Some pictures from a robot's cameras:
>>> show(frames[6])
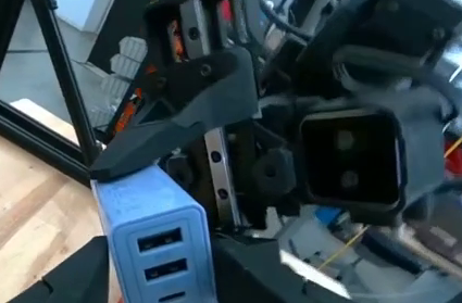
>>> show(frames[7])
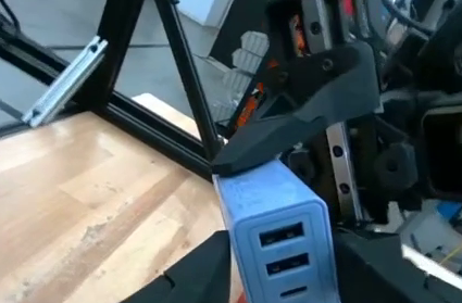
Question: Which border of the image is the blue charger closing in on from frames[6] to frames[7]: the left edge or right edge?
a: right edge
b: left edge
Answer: a: right edge

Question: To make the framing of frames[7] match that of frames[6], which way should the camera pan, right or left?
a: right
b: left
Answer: a: right

